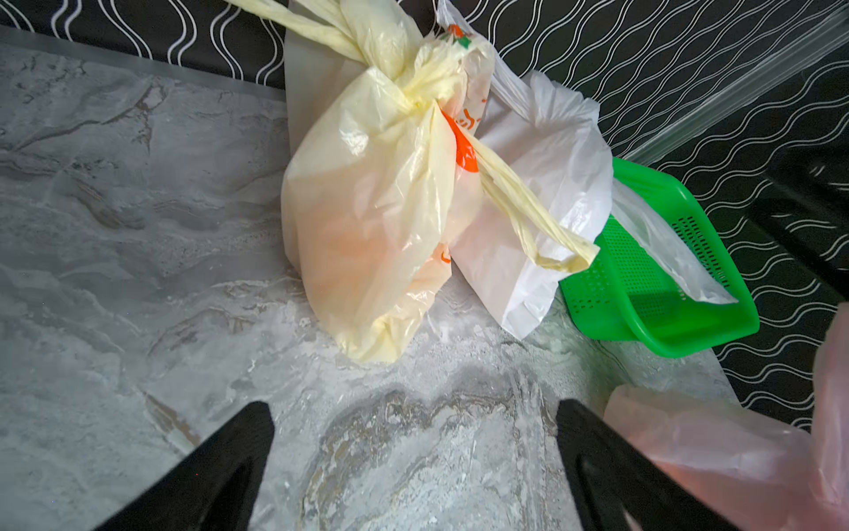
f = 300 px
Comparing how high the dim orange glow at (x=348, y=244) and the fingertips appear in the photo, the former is higher.
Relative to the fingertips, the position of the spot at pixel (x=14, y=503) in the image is lower.
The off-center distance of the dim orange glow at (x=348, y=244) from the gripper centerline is 4 cm left.
